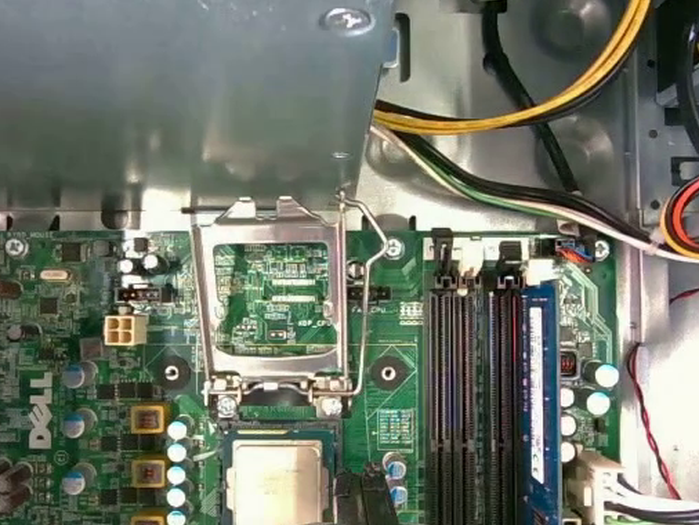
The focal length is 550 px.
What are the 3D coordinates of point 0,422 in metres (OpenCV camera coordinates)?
(-0.123, 0.056, 0.185)

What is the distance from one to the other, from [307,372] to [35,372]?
9.7 cm

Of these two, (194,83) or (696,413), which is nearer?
(194,83)

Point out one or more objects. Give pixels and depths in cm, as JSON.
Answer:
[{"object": "grey metal box", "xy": [138, 80], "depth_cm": 8.2}, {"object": "green motherboard", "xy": [55, 358], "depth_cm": 18.7}, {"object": "cpu", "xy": [278, 485], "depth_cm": 18.1}]

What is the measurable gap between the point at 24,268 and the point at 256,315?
0.277 ft

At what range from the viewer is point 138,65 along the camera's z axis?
0.252 ft

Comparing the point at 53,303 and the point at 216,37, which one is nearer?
the point at 216,37

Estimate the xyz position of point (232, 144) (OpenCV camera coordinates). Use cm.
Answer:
(-2.5, -2.5, 11.6)

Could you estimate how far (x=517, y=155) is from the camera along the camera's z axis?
0.208 m

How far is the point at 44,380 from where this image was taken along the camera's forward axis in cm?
18.6

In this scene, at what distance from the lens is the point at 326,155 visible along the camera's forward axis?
125 millimetres

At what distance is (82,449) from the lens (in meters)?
0.185

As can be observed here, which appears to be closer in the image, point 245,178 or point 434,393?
point 245,178

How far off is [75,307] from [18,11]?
14.7cm

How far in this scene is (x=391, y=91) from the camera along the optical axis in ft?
0.682

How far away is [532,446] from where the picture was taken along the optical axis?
0.172 metres

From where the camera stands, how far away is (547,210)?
0.628 ft

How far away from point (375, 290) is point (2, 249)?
0.437 ft
